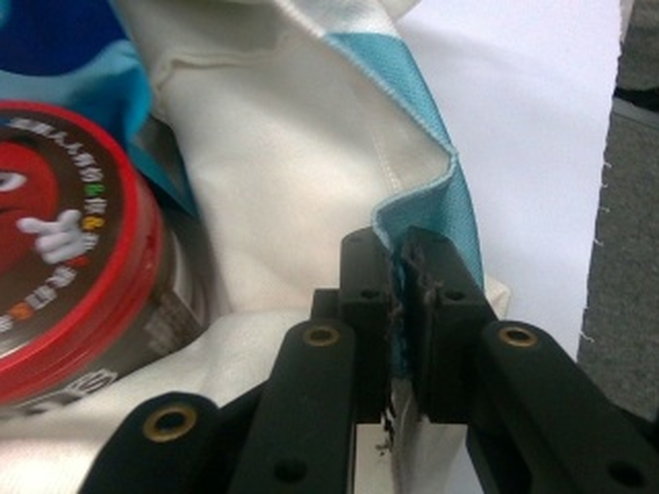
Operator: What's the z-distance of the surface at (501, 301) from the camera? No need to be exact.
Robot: About 6 inches
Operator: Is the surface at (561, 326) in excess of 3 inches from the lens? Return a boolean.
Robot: True
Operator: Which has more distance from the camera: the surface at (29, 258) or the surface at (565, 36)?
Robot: The surface at (565, 36)
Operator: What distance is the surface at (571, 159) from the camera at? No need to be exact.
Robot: About 8 inches
